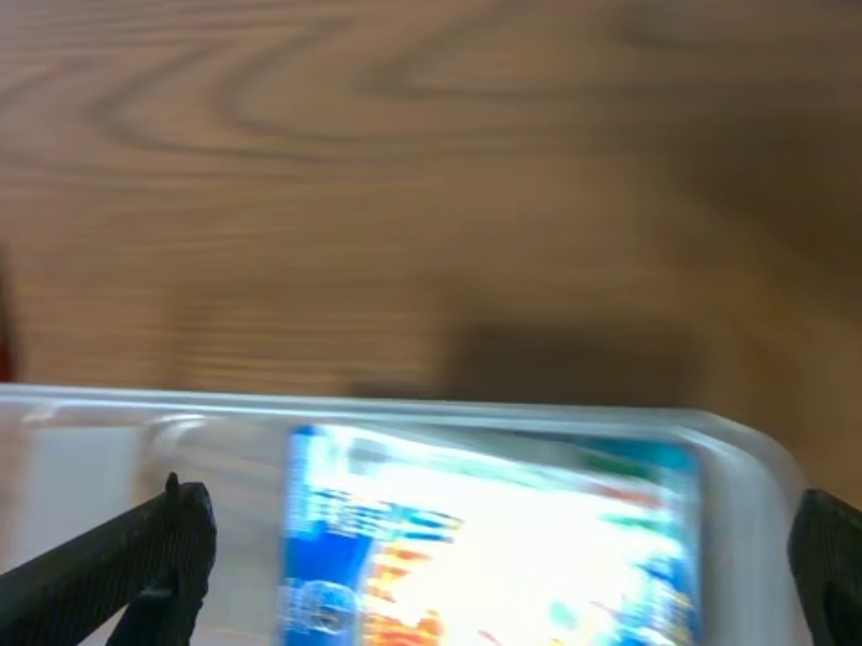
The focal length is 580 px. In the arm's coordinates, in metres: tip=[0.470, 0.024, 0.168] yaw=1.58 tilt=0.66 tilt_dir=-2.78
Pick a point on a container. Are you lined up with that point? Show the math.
Container: pixel (52, 456)
Going straight down, the gripper lands at: (597, 471)
Error right in the image ≈ -0.321 m
Error up in the image ≈ -0.003 m
Image right, in the arm's axes = (cos(yaw), sin(yaw)) = (cos(1.58), sin(1.58)) = (-0.009, 1.000)
Image up, in the arm's axes = (-sin(yaw), cos(yaw)) = (-1.000, -0.009)
Move = error right * image right + error up * image up = -0.321 * (-0.009, 1.000) + (-0.003) * (-1.000, -0.009) = (0.006, -0.321) m
Target = tip + move = (0.470, 0.024) + (0.006, -0.321) = (0.476, -0.297) m
Length of the move = sqrt(0.006^2 + (-0.321)^2) = 0.321 m
Lined up (within 0.02 m)? 0.321 >= 0.02, so no
